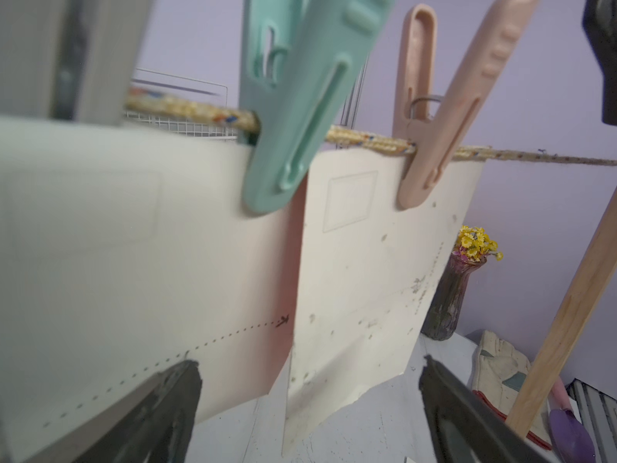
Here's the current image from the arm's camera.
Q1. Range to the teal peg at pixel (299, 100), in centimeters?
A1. 5.0 cm

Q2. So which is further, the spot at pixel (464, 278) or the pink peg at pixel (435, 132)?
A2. The spot at pixel (464, 278)

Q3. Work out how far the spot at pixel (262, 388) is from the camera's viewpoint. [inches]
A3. 4.4 in

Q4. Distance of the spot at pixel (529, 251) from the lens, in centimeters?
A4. 59.4 cm

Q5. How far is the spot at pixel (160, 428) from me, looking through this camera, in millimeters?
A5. 71 mm

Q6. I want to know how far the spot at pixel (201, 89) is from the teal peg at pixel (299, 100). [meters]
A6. 0.449 m

